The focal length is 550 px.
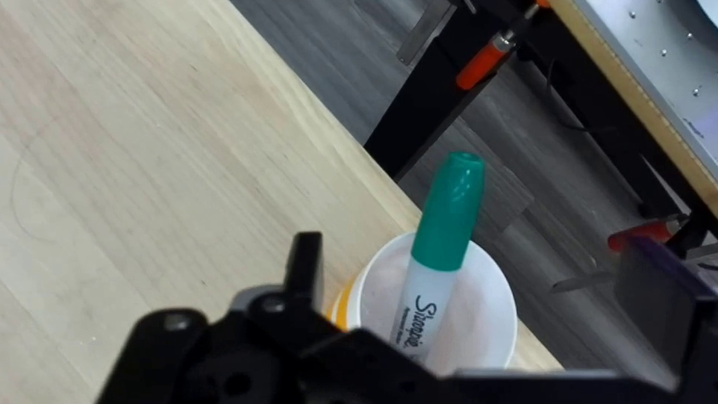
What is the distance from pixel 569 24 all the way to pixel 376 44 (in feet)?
3.543

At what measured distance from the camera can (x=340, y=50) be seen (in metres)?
1.440

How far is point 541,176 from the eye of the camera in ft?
4.868

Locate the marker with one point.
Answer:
[439, 256]

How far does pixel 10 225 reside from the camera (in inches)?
10.70

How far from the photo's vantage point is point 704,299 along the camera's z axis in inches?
4.85

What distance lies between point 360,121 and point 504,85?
465 mm

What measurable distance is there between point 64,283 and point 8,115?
95 millimetres

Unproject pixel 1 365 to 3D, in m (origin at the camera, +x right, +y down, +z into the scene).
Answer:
(-0.161, 0.074, 0.252)

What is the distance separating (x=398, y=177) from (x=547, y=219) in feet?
2.250

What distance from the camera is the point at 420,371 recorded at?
0.290 ft

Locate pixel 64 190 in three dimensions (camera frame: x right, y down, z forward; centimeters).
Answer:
(-15.1, -0.6, 28.4)

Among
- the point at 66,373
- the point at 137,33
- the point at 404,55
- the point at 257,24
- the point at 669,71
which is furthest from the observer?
the point at 257,24

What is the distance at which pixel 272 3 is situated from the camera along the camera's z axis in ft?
4.696

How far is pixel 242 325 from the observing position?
0.113 meters

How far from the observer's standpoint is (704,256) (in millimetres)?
421

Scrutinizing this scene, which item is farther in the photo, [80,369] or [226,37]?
[226,37]

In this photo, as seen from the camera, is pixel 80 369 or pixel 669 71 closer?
pixel 80 369
